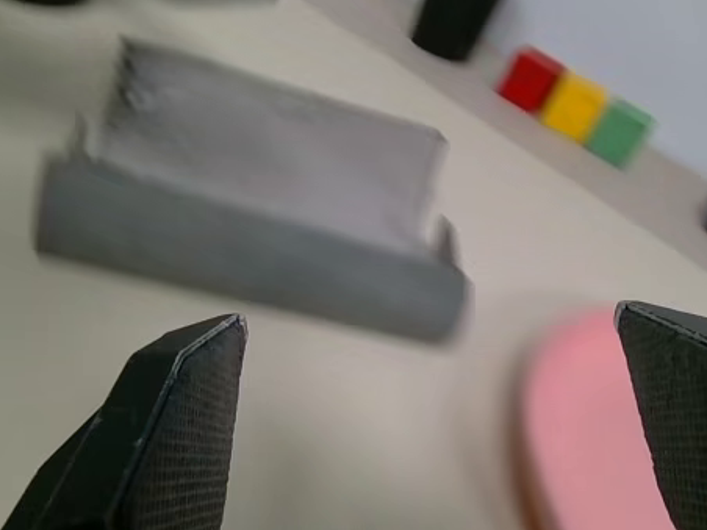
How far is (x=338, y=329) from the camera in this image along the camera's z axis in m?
0.227

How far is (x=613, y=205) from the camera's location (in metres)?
0.422

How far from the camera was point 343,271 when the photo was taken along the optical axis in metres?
0.225

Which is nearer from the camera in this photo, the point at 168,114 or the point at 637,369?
the point at 637,369

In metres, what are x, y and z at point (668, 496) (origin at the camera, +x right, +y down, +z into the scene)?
(0.044, 0.032, 0.083)

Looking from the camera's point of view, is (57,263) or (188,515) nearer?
(188,515)

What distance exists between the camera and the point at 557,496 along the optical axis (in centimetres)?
18.2

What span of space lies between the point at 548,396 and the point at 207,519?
16.8 cm

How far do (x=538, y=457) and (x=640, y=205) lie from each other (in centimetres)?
31.0

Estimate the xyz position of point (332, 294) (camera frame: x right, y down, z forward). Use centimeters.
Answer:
(-0.8, 1.1, 22.7)

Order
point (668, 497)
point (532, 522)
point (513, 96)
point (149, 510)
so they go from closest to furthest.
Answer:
point (149, 510), point (668, 497), point (532, 522), point (513, 96)

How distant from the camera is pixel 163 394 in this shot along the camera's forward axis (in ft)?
0.226

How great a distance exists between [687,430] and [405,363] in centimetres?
14.9

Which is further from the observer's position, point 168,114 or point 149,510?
point 168,114

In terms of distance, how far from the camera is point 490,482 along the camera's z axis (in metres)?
0.192

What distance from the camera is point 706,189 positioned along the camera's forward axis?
0.528 metres

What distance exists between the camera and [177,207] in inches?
8.08

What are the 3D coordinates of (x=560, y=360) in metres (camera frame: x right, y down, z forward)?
(0.081, 0.037, 0.238)

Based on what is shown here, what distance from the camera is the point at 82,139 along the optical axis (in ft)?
0.838

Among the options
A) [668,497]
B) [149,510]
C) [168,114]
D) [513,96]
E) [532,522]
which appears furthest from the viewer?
[513,96]

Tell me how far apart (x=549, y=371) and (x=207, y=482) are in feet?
0.582

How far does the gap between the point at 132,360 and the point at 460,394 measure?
6.36 inches
